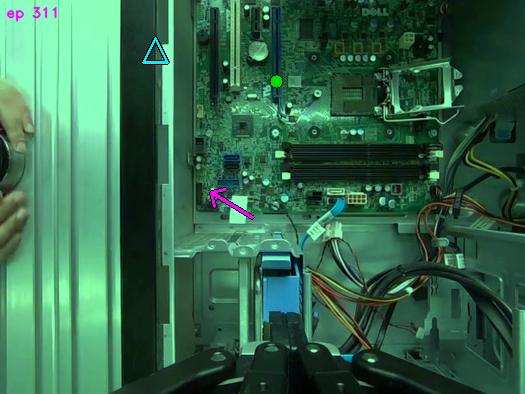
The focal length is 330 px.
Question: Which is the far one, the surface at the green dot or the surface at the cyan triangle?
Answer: the surface at the green dot

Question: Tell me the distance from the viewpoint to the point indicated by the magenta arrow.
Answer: 12.6 inches

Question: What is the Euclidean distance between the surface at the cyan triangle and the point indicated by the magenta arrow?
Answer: 6.6 inches

